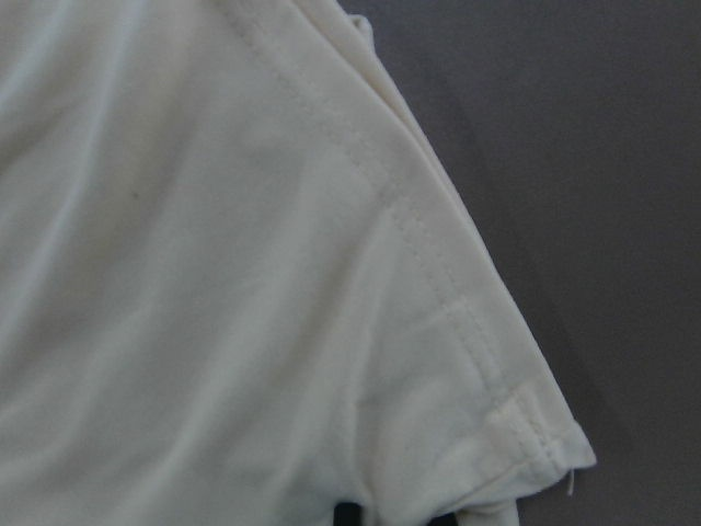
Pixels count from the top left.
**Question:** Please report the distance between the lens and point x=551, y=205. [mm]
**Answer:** about 156 mm

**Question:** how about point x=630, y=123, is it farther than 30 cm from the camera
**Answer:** no

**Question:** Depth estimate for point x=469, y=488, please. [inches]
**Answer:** about 5.5 in

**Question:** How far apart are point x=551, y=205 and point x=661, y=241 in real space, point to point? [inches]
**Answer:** about 1.4 in

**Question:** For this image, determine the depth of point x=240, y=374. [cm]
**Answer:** about 14.7 cm

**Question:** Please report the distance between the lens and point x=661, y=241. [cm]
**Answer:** about 15.7 cm

